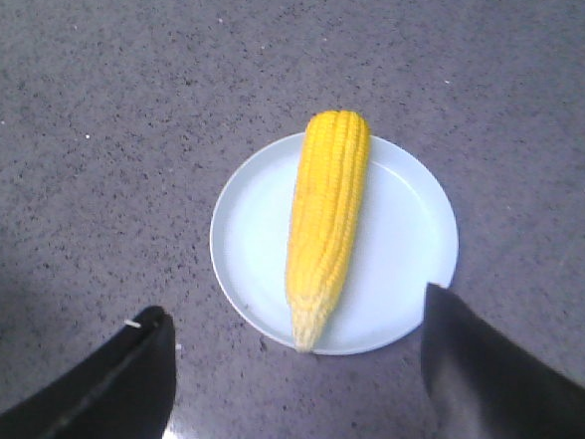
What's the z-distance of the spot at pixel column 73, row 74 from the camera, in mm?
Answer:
464
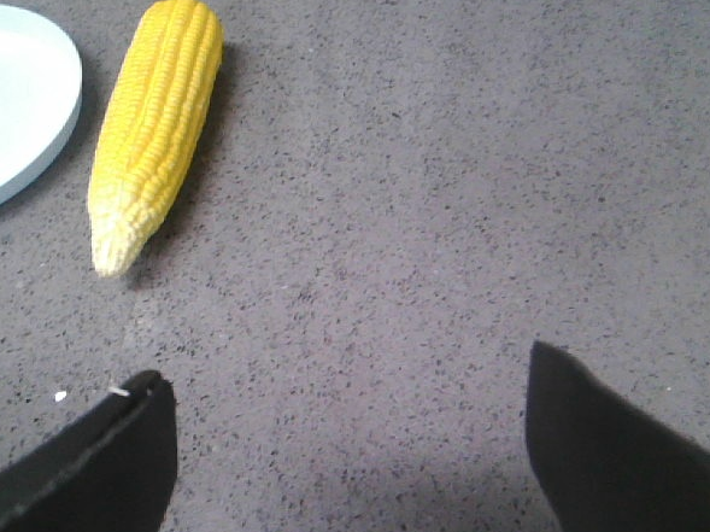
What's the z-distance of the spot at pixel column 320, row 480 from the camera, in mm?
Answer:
251
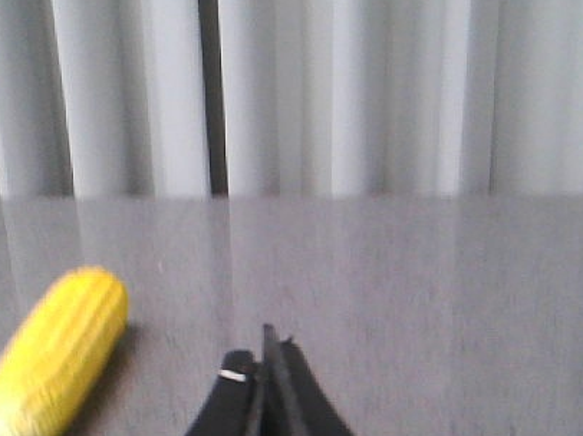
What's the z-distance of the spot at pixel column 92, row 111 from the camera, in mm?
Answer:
762
